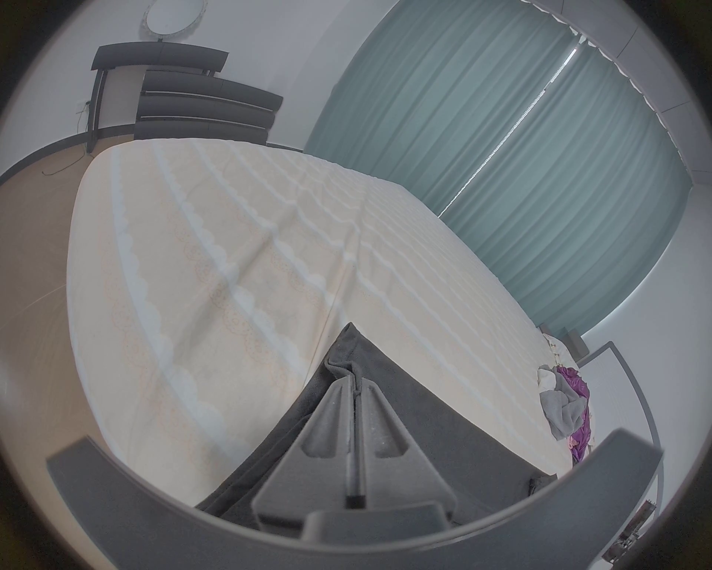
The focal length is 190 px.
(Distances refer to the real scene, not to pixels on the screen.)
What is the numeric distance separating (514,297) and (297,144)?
2515mm

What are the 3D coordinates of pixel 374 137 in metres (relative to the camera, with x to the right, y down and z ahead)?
(0.164, -1.287, 1.421)

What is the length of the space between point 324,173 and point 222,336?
0.499m

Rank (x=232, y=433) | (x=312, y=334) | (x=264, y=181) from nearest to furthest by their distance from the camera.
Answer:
(x=232, y=433) → (x=312, y=334) → (x=264, y=181)

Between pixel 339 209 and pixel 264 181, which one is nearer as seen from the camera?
pixel 264 181

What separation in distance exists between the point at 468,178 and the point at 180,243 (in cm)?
164.8

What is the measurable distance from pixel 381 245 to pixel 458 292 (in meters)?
0.242

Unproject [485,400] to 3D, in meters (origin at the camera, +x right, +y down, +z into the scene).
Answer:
(0.202, 0.179, 0.234)

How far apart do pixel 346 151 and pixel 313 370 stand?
196.2 cm

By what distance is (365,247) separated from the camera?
322 mm

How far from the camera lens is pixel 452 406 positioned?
195mm

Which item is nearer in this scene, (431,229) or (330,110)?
(431,229)

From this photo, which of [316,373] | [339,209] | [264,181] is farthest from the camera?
[339,209]

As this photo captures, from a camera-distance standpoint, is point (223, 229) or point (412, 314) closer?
point (223, 229)

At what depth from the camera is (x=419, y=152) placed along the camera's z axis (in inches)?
51.17

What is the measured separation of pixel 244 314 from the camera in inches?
5.67

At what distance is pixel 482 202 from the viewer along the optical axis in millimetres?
1206

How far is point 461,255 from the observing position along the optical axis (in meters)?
0.754

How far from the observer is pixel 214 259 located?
155 millimetres

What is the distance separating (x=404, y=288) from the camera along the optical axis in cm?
30.5

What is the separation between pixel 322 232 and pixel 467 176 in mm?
1473

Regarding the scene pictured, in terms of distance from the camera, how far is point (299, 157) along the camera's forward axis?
479mm

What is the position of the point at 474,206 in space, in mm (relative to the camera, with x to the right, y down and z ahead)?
(897, -592, 1246)
